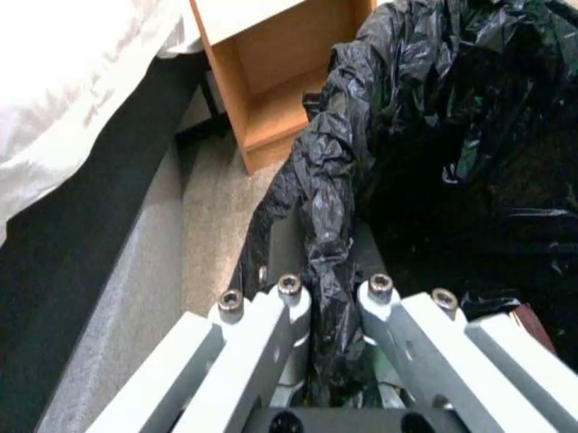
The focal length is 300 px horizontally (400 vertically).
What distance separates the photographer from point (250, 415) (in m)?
0.064

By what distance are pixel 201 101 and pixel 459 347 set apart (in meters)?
1.089

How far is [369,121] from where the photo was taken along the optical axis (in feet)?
0.435

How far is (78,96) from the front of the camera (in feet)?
1.037

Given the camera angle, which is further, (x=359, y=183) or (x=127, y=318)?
(x=127, y=318)

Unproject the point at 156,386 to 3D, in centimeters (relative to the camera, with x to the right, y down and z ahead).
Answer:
(-2.9, 2.9, 6.5)

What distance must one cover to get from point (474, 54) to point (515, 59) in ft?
0.079

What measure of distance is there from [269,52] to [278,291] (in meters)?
0.986

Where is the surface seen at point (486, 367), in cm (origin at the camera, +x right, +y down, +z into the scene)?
(4.3, 2.5, 6.2)

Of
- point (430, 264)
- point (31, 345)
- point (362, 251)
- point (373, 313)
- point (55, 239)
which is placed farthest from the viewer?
point (55, 239)

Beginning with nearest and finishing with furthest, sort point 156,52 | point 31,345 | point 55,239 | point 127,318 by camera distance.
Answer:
point 31,345 → point 55,239 → point 127,318 → point 156,52

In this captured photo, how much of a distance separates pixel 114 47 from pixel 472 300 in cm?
46.3

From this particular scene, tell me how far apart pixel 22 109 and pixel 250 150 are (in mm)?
584

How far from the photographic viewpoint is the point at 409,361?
79 millimetres

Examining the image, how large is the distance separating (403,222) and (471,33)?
3.79 inches

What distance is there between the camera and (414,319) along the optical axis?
0.075 m

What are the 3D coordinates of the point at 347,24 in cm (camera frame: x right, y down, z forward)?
(19.1, -46.2, 94.4)

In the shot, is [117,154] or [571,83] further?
[117,154]

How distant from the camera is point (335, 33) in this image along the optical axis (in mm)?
958

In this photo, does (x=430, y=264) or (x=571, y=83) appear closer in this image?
(x=571, y=83)

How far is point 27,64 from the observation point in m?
0.243

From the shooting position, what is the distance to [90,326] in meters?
0.338

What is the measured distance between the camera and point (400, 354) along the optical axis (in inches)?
3.25
